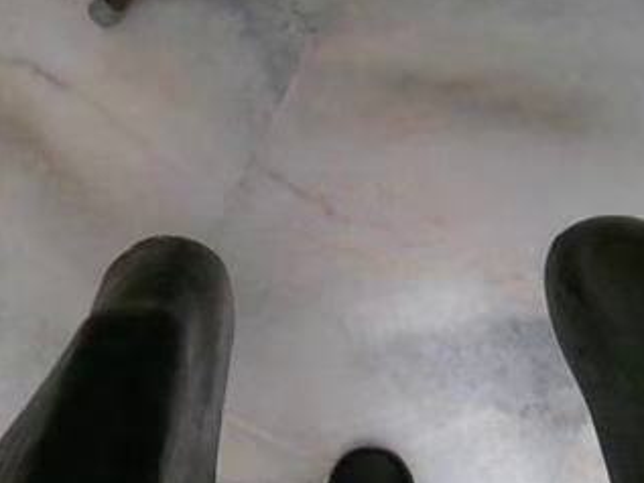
closer to camera: point [322, 72] or point [155, 348]? Answer: point [155, 348]
From this vantage point, how far off is point [19, 195], in meters? Number only. Answer: 0.682
From this vantage point, how far off is point [110, 11], in meters? Number only. Answer: 0.698
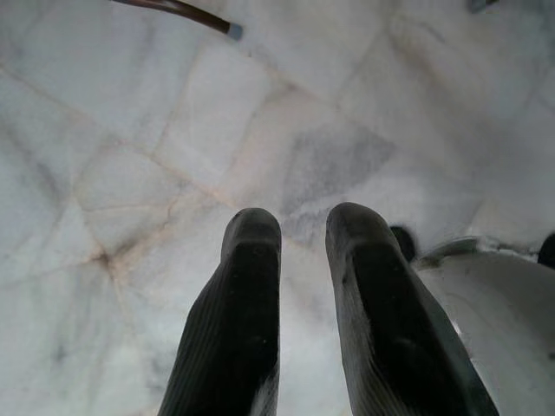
From this vantage point, how far off is point [139, 399], in meters? Number only. Answer: 0.700
From this vantage point, how far off is point [29, 269], in meters? Number only. Answer: 0.715
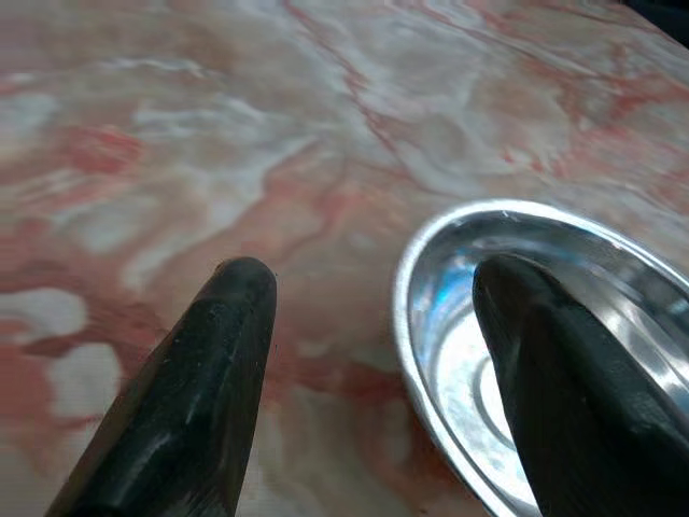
From this vantage point, how far off is point [451, 83], in meters? Number only. Answer: 0.390
From this vantage point, how far off is point [433, 123], in meters? Number only. Answer: 0.333
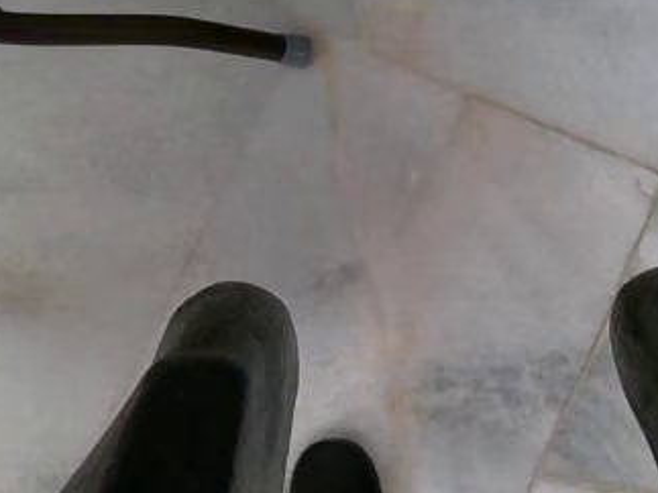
From this vantage point, how far off is point [182, 477], in meters? Number only. Answer: 0.062
From this vantage point, how far off is point [214, 441], in meters? Number only. Answer: 0.065
